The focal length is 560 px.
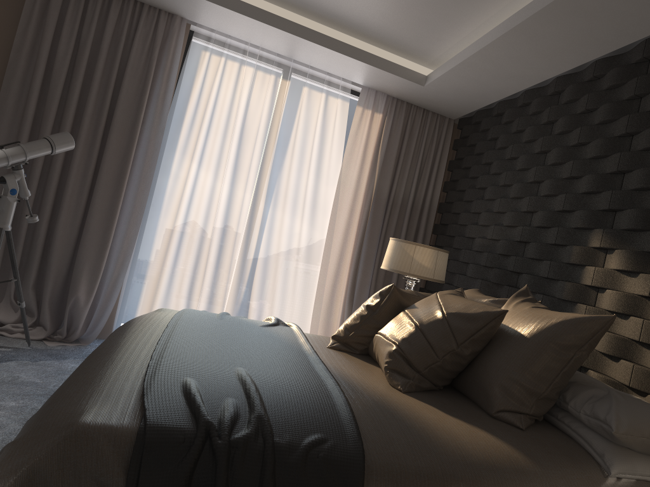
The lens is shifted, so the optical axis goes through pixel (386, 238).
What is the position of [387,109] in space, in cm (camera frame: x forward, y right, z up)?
(496, 1, 114)

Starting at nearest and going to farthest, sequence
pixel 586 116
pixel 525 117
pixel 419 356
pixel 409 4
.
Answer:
pixel 419 356 < pixel 586 116 < pixel 409 4 < pixel 525 117

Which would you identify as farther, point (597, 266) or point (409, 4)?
point (409, 4)

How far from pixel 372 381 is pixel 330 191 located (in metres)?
2.88

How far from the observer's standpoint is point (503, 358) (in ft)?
6.94

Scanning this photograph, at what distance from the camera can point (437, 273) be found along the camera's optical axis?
3788 mm

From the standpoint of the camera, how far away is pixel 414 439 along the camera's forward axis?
1664 millimetres

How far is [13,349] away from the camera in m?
3.48

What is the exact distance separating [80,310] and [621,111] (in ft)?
12.0

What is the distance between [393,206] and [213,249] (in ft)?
5.30

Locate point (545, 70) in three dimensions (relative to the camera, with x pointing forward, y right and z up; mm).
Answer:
(3588, 1024, 1076)

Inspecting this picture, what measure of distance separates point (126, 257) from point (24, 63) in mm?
1476

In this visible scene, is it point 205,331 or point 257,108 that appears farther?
point 257,108

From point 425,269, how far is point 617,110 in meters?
1.53

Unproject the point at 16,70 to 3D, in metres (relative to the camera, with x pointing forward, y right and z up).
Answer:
(3.79, -2.50, 1.14)

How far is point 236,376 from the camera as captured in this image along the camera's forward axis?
5.73 ft

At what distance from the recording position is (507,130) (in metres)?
4.21

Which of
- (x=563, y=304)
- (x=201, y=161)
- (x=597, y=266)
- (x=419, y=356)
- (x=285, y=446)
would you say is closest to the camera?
(x=285, y=446)

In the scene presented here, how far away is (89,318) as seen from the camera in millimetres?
4062

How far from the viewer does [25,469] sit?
3.99 feet

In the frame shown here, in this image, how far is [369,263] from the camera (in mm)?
4934

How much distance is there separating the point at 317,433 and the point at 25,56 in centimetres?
368

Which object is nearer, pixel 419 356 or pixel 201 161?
pixel 419 356
